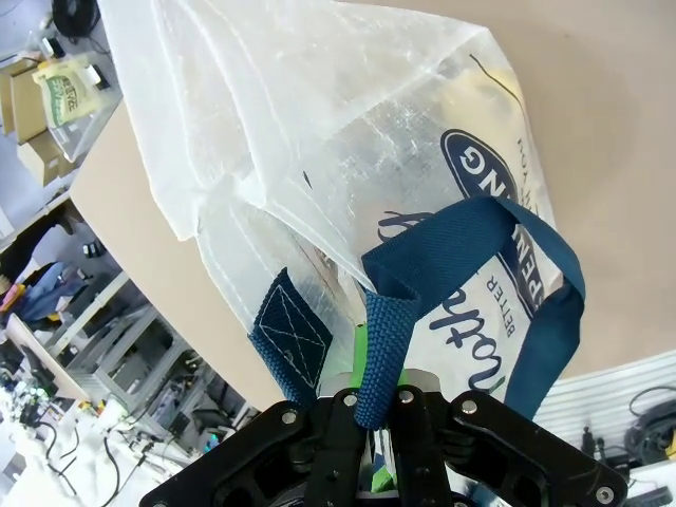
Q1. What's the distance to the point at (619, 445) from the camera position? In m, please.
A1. Measured from the camera, the point at (619, 445) is 0.527m away.

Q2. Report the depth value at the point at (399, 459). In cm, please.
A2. Looking through the camera, the point at (399, 459) is about 8.0cm away.

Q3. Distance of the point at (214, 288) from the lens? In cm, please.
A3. The depth of the point at (214, 288) is 52.1cm.

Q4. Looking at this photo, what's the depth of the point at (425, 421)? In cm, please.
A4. The point at (425, 421) lies at roughly 9.3cm from the camera.

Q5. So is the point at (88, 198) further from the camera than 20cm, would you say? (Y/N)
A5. Y

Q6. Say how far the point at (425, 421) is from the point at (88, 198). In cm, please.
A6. Measured in 3D, the distance from the point at (425, 421) to the point at (88, 198) is 61.5cm.

